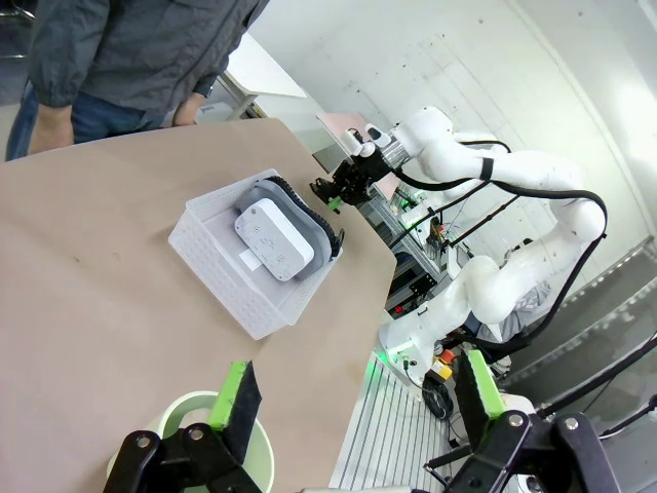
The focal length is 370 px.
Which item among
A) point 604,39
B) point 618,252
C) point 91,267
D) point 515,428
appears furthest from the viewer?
point 618,252

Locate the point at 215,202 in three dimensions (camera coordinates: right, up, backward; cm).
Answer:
(-17.2, 7.4, -54.2)

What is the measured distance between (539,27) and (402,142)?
2.548 m

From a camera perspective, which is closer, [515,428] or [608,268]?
[515,428]

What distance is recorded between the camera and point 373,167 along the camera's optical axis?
0.838m

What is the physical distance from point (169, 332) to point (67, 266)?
14.6 centimetres

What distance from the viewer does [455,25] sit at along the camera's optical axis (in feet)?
8.569

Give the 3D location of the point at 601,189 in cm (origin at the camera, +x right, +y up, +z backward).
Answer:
(247.2, 56.9, -271.4)

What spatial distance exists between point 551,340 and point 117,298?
153.36 inches

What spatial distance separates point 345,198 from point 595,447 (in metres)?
0.823

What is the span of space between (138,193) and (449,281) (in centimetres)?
183.9

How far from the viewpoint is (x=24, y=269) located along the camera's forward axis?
0.972 feet

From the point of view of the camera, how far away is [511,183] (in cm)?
76.9

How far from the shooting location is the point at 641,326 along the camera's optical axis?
248.6cm

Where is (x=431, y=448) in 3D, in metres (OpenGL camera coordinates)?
(0.289, -0.552, -0.922)

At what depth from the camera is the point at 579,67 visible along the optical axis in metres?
2.129

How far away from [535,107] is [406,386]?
275.7 centimetres

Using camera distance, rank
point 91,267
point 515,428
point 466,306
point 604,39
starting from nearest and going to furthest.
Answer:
point 515,428
point 91,267
point 466,306
point 604,39

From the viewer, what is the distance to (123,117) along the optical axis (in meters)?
0.562

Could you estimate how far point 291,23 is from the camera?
2579mm

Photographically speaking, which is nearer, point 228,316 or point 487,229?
point 228,316

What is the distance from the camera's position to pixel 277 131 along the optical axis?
1.017m

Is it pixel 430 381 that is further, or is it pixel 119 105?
pixel 430 381
